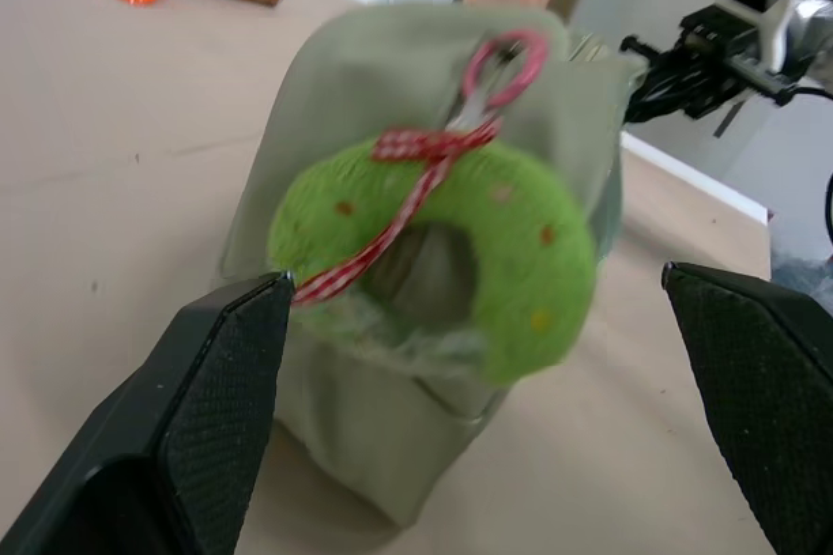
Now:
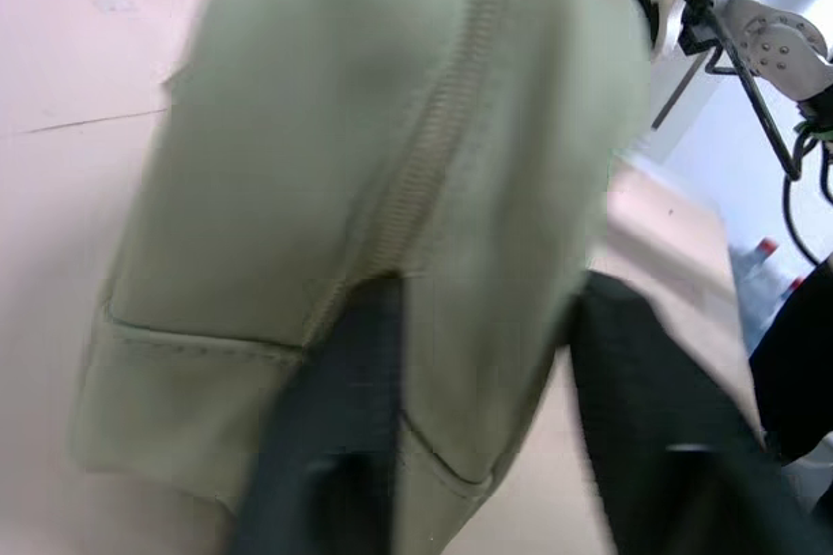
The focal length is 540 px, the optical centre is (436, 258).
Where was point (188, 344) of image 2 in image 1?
hidden
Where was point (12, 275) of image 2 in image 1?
[155, 258]
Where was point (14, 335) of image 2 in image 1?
[160, 299]
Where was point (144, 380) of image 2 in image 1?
hidden
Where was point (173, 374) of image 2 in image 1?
hidden
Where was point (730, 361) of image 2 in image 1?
hidden
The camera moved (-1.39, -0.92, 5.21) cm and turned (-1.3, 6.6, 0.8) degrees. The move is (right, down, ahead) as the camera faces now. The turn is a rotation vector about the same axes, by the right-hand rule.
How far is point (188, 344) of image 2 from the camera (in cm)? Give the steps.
Same point in image 1: hidden, so can't triangulate
Depth ≈ 10.5 cm
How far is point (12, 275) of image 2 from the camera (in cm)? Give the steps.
Same point in image 1: (155, 258)
Lens distortion: too large to triangulate
Depth ≈ 18.4 cm
